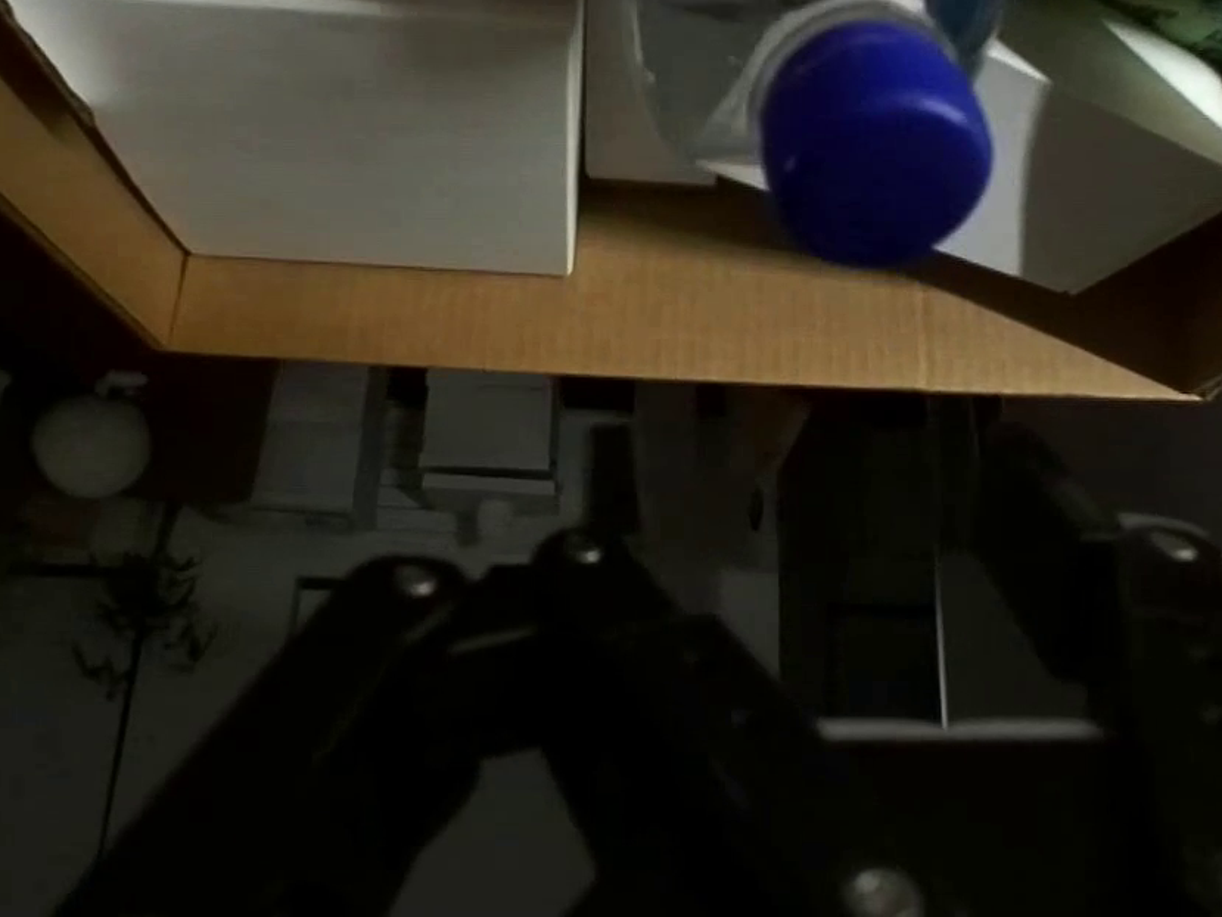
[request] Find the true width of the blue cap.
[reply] The blue cap is roughly 2.9 cm across.
